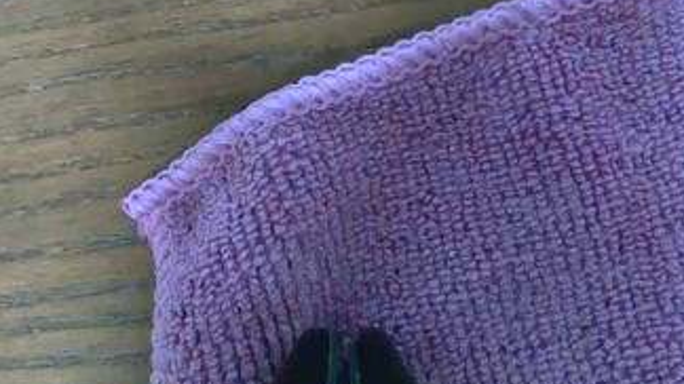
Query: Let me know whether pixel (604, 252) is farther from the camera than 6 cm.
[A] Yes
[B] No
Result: A
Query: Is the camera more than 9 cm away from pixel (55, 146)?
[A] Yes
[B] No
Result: A
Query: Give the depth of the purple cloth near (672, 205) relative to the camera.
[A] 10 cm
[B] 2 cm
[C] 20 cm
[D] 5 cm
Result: A
